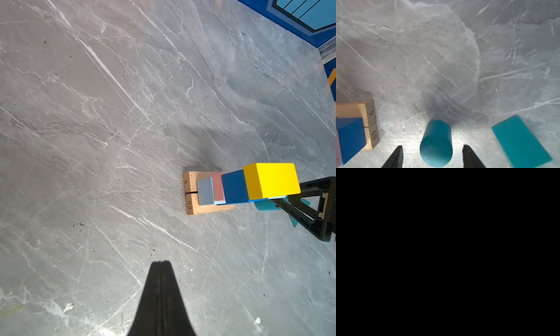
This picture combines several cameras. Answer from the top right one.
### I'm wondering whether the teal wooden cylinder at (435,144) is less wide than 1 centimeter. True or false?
False

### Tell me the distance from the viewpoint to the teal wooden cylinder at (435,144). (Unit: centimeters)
Somewhere near 10 centimeters.

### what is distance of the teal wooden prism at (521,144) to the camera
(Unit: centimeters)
11 centimeters, roughly.

